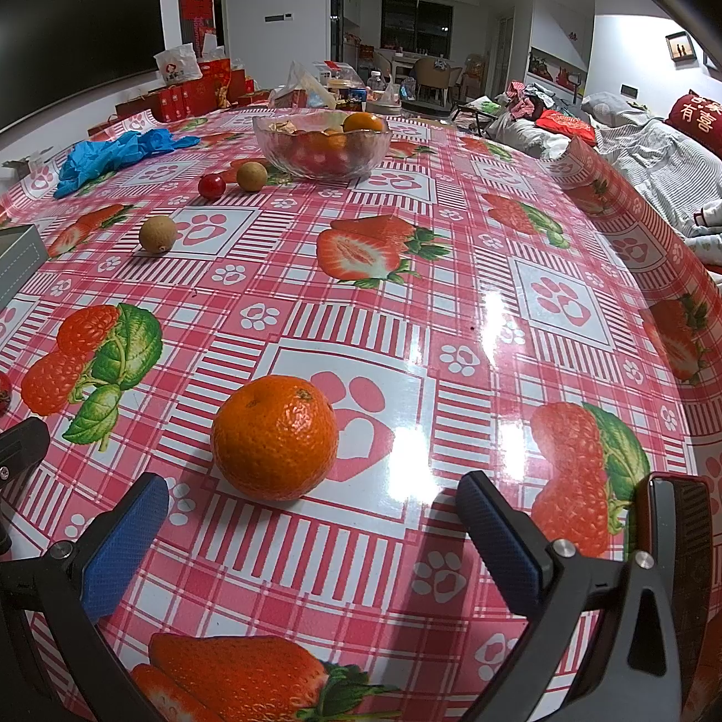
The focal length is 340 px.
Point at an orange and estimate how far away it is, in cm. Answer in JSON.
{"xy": [274, 432], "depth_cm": 8.9}
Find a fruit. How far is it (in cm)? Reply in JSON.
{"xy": [157, 234], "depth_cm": 18.3}
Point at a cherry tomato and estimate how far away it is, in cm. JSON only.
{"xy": [212, 186], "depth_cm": 23.0}
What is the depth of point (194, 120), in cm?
46.5
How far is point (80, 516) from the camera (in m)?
0.103
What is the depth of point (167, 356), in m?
0.147
